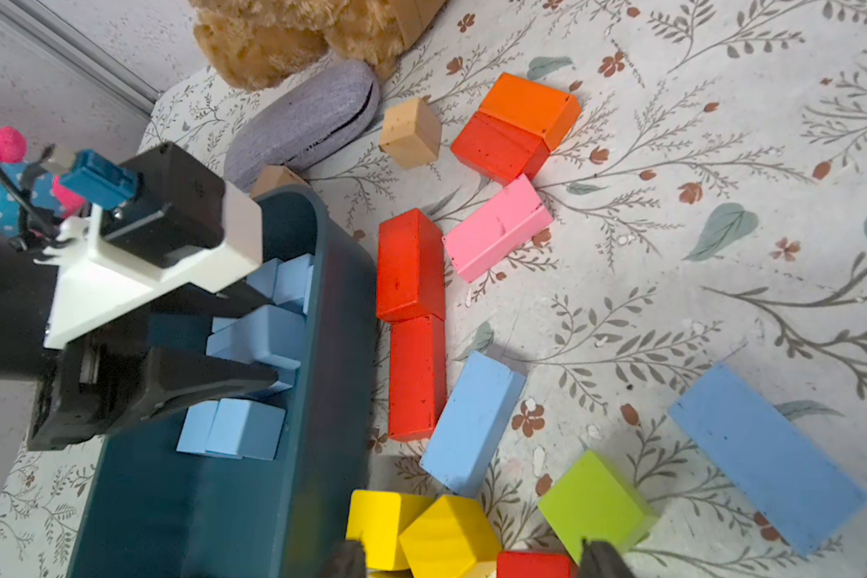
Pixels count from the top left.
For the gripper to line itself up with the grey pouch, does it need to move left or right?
left
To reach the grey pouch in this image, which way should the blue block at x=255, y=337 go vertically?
up
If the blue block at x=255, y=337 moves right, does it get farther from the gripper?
no
